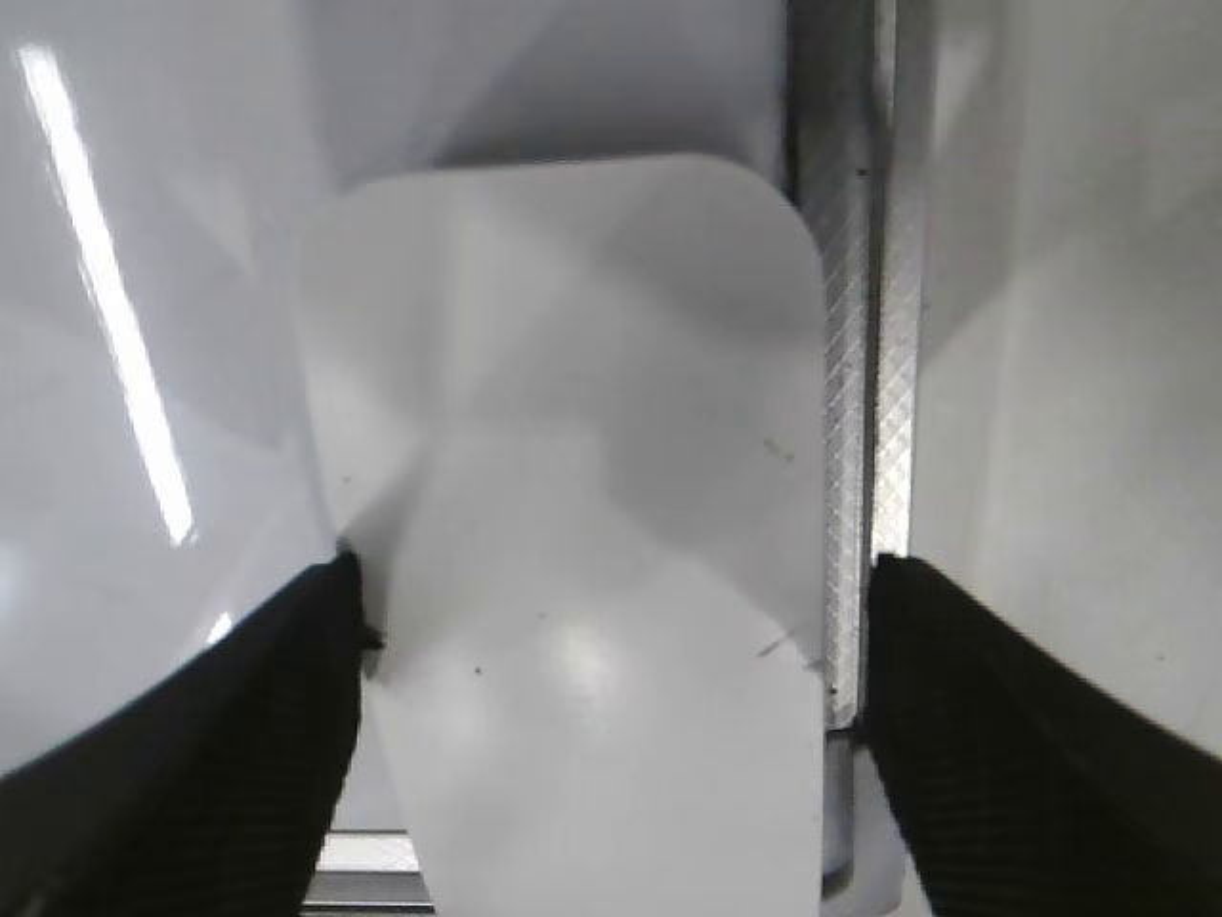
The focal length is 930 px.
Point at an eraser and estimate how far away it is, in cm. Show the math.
Pixel: (573, 478)
Endpoints: (344, 536), (820, 536)
Size in pixels = 820 - 344 = 476 px
Physical size ~ 6.3 cm
Distance from the camera = focal length * physical size / size in pixels = 930 * 6.3 / 476 = 12.3 cm
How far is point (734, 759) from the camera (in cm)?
13.8
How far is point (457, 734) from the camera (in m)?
0.137
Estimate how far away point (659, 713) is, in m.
0.135
